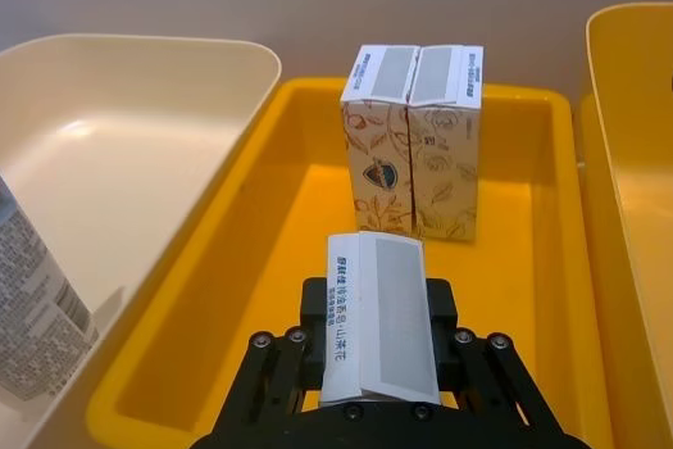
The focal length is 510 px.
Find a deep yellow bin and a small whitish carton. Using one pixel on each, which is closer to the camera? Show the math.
Deep yellow bin: pixel (521, 282), depth ~ 28.6 cm
Small whitish carton: pixel (448, 87), depth ~ 25.1 cm
Compare the depths: 25.1 < 28.6
Answer: small whitish carton
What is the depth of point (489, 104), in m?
0.31
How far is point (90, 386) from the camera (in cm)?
18.8
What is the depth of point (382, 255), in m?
0.17
